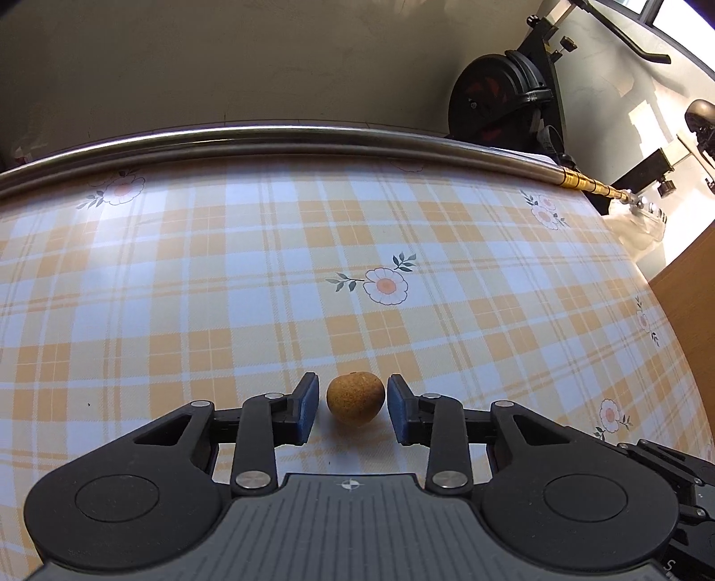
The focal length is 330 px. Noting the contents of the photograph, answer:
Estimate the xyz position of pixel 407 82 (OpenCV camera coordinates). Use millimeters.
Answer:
(228, -901, 1151)

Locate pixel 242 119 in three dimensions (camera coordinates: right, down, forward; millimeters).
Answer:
(-429, -715, 1124)

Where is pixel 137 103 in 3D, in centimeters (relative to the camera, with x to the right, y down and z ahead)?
(-79.6, -73.7, 88.6)

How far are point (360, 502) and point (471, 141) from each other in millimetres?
1280

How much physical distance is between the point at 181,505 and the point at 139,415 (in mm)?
122

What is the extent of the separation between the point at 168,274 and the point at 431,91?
1422 mm

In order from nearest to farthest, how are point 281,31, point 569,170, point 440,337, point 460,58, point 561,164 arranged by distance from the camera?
point 440,337 → point 569,170 → point 561,164 → point 281,31 → point 460,58

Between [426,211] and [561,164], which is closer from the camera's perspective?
[426,211]

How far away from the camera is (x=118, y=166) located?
0.726 ft

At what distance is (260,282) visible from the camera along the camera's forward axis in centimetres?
20.1

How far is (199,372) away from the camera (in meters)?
0.16

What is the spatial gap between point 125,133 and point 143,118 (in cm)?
10.2

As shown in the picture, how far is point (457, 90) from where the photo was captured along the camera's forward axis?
1.07m

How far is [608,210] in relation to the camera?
558mm

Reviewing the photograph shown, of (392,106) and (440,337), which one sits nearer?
(440,337)

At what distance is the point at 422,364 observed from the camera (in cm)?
19.5

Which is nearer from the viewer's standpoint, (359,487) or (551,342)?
(359,487)

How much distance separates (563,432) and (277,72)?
1311mm

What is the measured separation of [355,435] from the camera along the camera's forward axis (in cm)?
16.4

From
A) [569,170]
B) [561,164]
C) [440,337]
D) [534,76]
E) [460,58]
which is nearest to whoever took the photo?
[440,337]

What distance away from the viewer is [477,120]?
1015 millimetres

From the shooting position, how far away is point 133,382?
14.8 centimetres

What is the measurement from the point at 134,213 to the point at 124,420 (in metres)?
0.15
